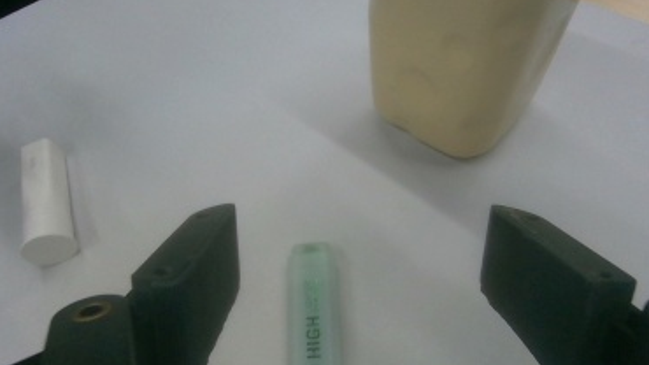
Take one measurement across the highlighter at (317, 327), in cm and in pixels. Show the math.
True size ≈ 2.4 cm
Endpoints: (288, 327), (339, 327)
Size in the image = 339 - 288 = 51 px
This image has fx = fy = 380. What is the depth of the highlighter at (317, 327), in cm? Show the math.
Distance from the camera = focal length × true size / size in the image = 380 × 2.4 / 51 = 17.9 cm
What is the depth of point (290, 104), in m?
0.28
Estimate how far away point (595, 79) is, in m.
0.26
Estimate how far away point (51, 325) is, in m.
0.06
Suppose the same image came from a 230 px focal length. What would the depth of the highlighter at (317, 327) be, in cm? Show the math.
Distance from the camera = focal length × true size / size in the image = 230 × 2.4 / 51 = 10.8 cm
